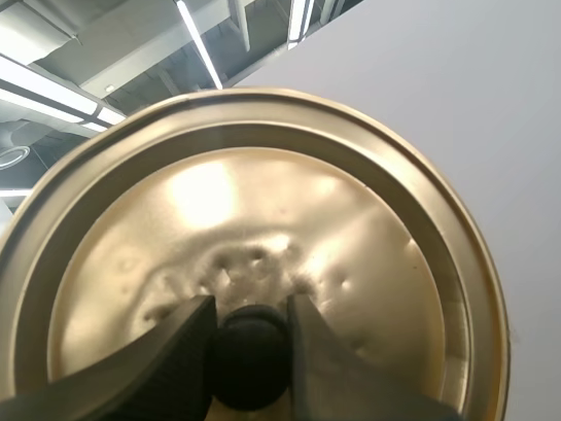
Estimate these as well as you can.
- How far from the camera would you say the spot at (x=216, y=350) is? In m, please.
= 0.119
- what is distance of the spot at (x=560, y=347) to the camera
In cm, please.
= 41.1
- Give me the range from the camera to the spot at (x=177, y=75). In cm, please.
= 368.1
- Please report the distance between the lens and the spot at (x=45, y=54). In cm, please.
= 273.4
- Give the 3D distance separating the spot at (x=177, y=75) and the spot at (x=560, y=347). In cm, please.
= 375.7
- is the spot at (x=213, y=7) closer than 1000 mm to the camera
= No
